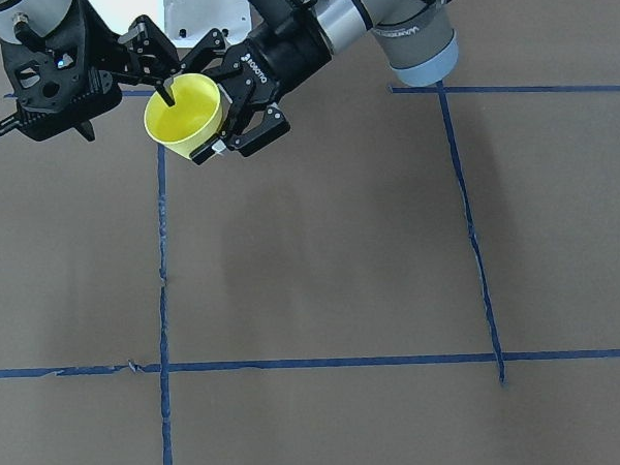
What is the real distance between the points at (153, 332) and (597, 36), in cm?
80.8
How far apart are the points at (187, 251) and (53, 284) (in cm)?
17.0
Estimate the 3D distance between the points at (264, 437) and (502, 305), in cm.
34.5
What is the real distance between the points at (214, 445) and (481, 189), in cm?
49.9
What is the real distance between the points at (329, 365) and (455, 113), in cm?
42.8
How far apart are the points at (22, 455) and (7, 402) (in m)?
0.064
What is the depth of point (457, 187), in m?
0.958
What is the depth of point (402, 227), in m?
0.925
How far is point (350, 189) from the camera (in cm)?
94.6
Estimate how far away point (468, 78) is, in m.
1.026
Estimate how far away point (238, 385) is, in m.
0.829
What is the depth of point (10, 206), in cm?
91.6
